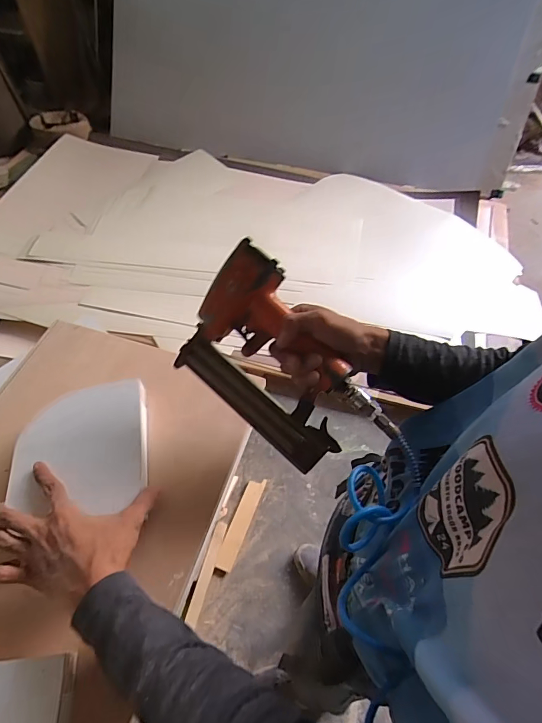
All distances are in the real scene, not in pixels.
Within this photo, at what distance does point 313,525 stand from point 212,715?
1119 mm

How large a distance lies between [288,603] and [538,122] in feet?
8.598

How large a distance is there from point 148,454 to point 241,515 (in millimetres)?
951

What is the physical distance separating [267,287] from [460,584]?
33.0 cm

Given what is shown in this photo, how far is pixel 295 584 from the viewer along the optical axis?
124.0cm

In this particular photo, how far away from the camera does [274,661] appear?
1.145m

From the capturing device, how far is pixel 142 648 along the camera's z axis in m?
0.318

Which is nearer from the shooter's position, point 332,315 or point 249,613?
point 332,315

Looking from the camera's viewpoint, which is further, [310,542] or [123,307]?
[123,307]

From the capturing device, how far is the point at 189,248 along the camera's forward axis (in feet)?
6.586

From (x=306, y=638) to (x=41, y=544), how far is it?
1.337 feet

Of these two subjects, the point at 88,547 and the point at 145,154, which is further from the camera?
the point at 145,154

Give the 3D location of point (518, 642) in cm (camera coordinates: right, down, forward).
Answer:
(13.8, 15.6, 22.3)

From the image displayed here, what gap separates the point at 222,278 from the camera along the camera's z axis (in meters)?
0.465

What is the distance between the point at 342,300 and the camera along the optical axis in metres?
1.816

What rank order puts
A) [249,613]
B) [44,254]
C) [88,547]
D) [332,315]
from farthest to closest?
[44,254] → [249,613] → [332,315] → [88,547]

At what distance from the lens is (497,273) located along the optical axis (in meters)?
1.831

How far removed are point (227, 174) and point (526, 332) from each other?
5.661 ft

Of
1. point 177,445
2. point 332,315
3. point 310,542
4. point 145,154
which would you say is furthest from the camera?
point 145,154

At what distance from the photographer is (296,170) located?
2249 millimetres

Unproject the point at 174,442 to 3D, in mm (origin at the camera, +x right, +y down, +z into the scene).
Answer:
(-127, 107, 527)

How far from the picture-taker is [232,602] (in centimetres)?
122.0

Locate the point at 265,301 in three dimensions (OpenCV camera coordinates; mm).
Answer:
(-6, -69, 462)
